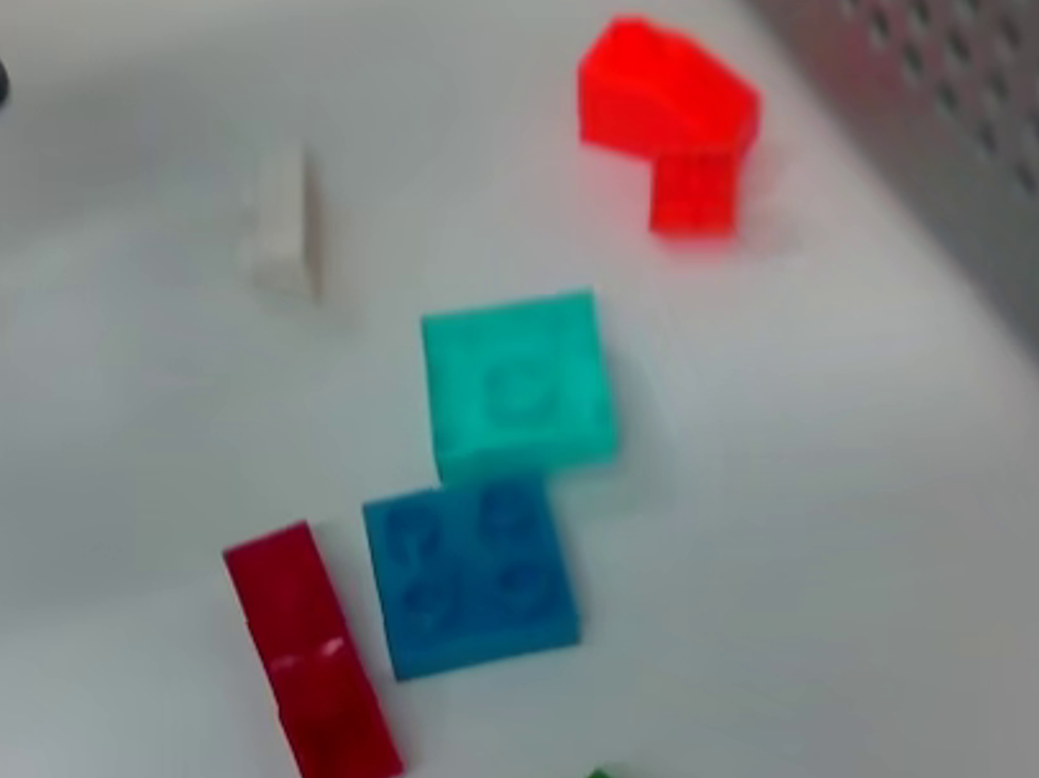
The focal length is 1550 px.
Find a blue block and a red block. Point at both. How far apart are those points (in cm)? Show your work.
Blue block: pixel (467, 556), depth ≈ 26.2 cm
Red block: pixel (328, 710), depth ≈ 25.2 cm
Difference across the image ≈ 3.4 cm
Depth difference = 26.2 − 25.2 = 1.0 cm
Straight-line distance = √(difference across the image² + depth difference²) = √(3.4² + 1.0²) = 3.5 cm
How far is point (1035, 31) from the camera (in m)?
0.224
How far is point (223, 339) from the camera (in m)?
0.309
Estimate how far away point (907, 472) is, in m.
0.265
